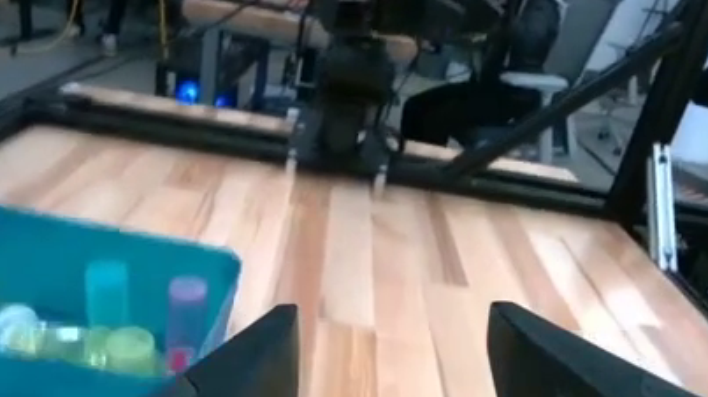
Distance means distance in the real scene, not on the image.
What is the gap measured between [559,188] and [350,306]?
1.420 ft

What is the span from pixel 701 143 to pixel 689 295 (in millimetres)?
4404

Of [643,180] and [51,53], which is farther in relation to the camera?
[51,53]

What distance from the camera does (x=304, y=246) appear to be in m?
0.518

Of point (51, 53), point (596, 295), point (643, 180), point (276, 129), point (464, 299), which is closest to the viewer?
point (464, 299)

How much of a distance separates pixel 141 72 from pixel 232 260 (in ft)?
12.291

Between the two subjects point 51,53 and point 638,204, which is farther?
point 51,53

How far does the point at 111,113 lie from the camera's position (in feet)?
2.320

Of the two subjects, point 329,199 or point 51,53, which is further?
point 51,53

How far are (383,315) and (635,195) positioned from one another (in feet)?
1.459

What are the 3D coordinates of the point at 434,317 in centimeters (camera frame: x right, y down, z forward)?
(6.4, 9.5, 44.9)

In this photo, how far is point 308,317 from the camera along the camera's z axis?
1.373 feet

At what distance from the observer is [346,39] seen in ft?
2.058

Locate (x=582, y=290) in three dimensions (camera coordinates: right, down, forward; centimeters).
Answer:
(21.7, 8.8, 53.9)

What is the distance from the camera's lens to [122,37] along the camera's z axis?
13.496 feet

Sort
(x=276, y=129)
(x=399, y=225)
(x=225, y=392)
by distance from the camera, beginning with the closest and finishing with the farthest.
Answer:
1. (x=225, y=392)
2. (x=399, y=225)
3. (x=276, y=129)

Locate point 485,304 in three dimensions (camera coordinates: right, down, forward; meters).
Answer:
(0.112, 0.091, 0.481)

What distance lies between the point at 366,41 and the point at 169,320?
0.410 meters

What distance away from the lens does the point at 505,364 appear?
0.095m

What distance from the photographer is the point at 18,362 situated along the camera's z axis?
0.253 m

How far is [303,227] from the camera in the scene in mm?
551

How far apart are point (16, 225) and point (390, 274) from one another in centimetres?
28.9

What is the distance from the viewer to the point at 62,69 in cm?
385.7
